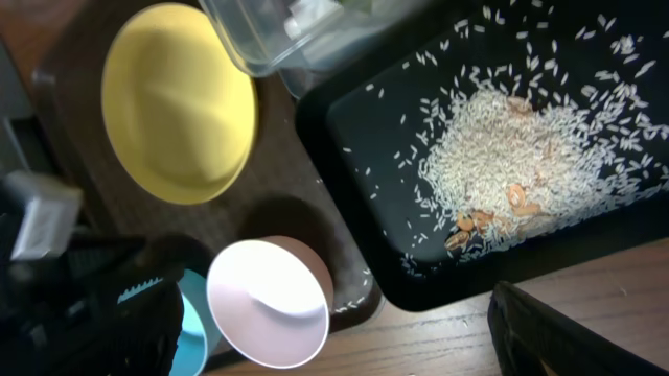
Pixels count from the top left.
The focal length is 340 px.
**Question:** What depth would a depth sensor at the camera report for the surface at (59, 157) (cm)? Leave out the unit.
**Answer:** 42.1

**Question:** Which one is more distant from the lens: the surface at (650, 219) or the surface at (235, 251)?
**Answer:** surface at (235, 251)

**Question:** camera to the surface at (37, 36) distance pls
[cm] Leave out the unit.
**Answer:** 40.1

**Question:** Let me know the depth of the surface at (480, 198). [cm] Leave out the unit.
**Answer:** 25.4

